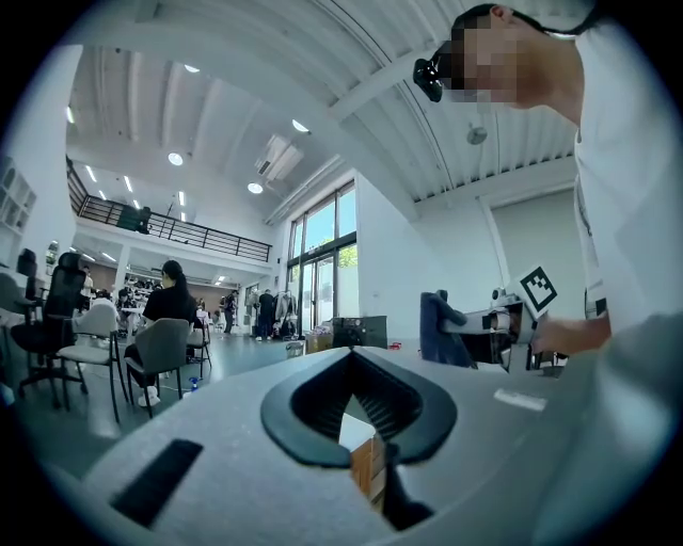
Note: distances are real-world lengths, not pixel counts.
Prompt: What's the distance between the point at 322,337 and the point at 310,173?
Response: Approximately 16.6ft.

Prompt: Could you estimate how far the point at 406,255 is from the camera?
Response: Approximately 8.6ft.

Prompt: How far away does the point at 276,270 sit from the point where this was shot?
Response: Approximately 19.2ft.

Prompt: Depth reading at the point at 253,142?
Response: Approximately 12.6ft.

